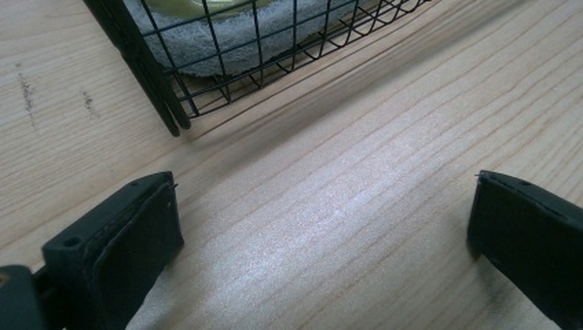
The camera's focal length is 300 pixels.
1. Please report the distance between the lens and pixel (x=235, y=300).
89 mm
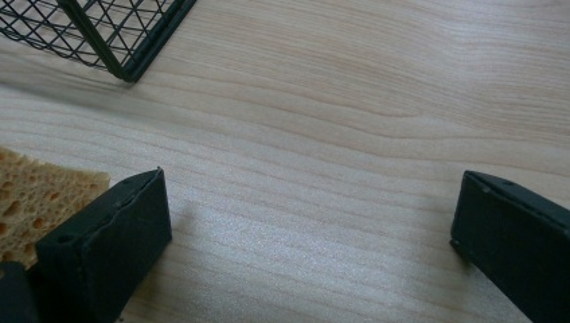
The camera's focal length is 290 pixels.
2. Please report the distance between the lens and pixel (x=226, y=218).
98 mm
